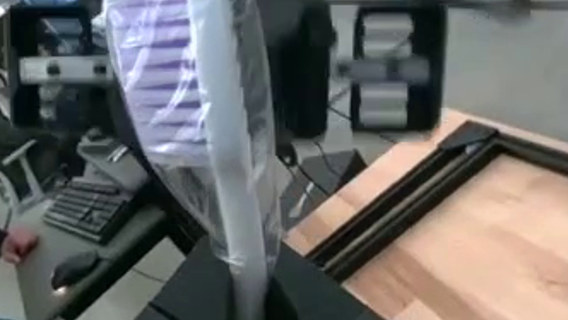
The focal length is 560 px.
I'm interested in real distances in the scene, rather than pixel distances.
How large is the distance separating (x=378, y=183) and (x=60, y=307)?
630 mm

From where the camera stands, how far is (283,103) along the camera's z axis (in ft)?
0.742

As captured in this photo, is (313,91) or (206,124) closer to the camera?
(206,124)

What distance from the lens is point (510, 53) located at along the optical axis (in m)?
2.640

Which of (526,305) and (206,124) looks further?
(526,305)

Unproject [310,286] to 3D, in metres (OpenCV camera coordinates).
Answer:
(0.004, 0.018, 0.083)

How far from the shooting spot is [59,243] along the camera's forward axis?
4.022 ft

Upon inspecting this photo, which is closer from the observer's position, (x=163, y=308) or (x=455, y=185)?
(x=163, y=308)

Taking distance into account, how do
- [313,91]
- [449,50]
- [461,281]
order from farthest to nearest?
[449,50] > [461,281] > [313,91]

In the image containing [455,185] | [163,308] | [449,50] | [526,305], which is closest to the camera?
[163,308]

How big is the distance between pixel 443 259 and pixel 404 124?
49.7cm

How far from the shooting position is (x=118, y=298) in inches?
88.38

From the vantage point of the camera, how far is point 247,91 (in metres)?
0.082

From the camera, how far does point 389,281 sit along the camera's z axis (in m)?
0.725

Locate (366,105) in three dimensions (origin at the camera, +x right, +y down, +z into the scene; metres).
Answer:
(0.034, -0.023, 0.245)

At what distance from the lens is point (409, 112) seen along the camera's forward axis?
246 millimetres

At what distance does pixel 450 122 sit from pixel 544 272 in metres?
0.323

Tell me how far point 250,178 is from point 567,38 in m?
2.713

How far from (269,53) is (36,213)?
148.3cm

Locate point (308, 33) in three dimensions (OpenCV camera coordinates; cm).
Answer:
(0.9, -4.9, 22.3)

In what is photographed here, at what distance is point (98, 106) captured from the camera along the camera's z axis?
23.8cm

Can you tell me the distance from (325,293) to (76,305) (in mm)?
1061

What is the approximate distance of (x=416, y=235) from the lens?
0.763 m
